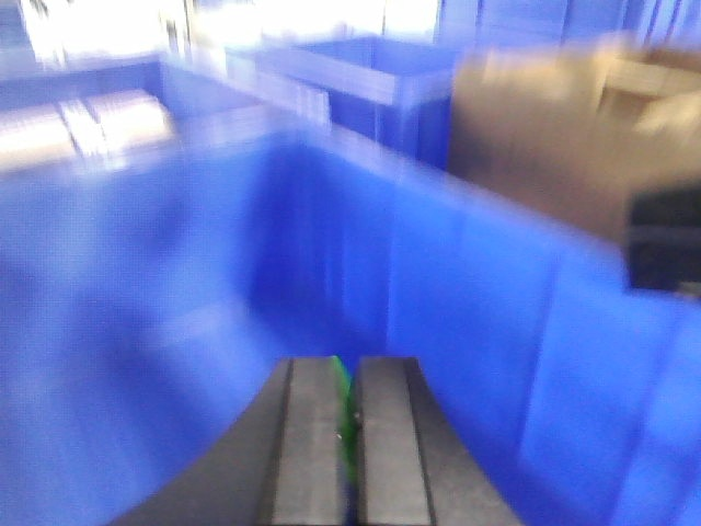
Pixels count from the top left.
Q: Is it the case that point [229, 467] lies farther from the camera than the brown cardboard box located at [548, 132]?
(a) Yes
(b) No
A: b
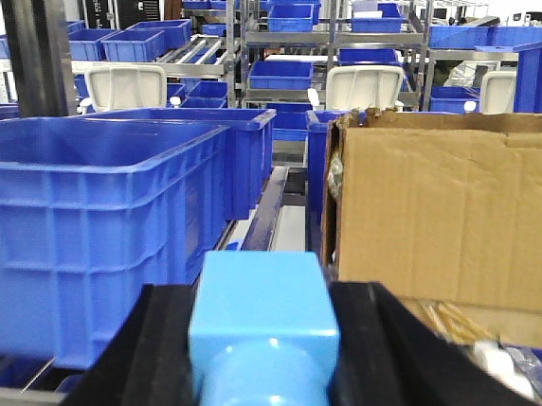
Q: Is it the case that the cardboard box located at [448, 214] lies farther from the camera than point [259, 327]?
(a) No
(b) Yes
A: b
